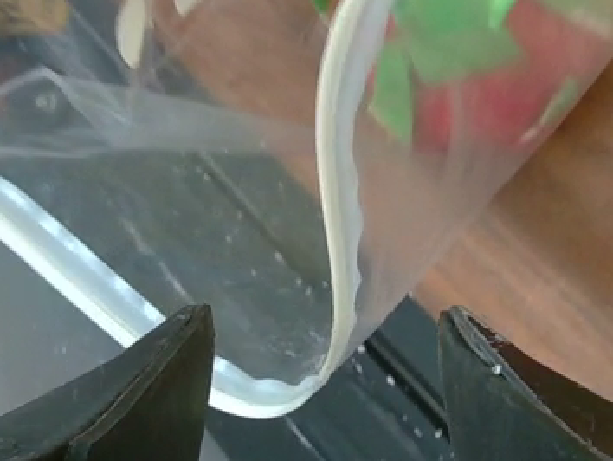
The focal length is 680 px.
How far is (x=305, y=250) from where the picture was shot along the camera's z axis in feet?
1.200

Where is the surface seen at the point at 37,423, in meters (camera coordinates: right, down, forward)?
(-0.032, 0.023, 0.082)

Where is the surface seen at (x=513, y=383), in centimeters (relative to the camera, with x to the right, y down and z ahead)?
(2.9, 2.2, 9.5)

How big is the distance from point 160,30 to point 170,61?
2.2cm

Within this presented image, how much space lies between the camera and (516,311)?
309 millimetres

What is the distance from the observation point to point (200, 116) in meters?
0.397

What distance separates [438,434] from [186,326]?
233 millimetres

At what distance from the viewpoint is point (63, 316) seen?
1.546 feet

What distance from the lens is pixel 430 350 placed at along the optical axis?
0.333 m

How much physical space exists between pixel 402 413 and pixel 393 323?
0.045 metres

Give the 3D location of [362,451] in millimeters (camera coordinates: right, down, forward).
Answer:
(29, 114, 349)

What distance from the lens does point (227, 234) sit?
383mm

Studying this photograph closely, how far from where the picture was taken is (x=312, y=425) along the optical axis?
1.197ft

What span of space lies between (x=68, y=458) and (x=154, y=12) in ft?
1.263

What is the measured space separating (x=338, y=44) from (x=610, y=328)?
22.2cm

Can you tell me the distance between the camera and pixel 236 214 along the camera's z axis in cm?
38.3

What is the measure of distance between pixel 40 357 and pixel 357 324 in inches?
15.34

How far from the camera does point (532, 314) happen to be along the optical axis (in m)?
0.305
